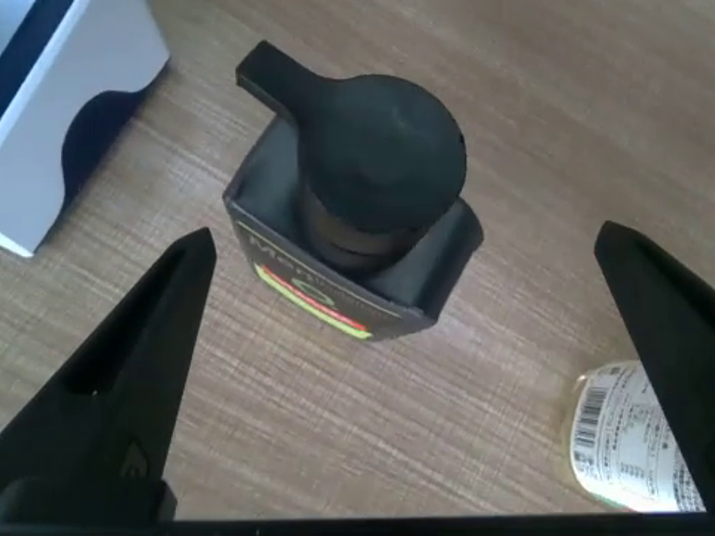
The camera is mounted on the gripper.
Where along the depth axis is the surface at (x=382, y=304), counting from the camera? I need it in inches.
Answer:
4.6 inches
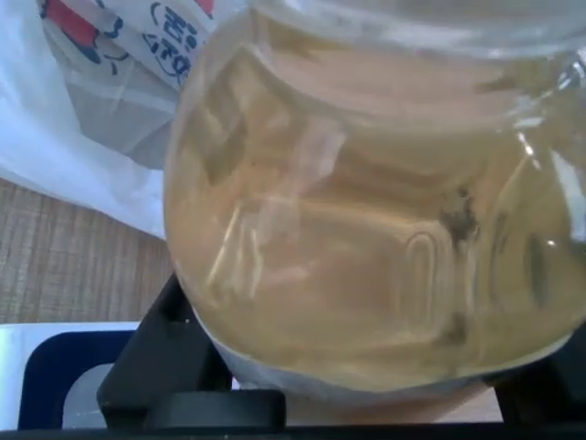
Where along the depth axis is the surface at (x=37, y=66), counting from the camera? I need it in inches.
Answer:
6.0 inches
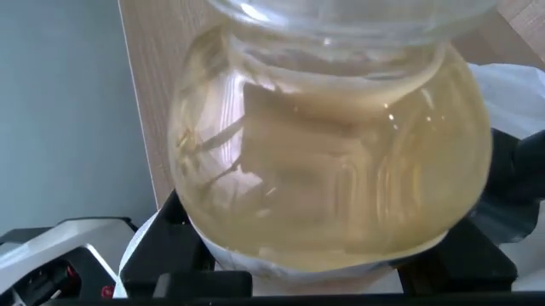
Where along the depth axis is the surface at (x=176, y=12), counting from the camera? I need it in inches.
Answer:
12.9 inches
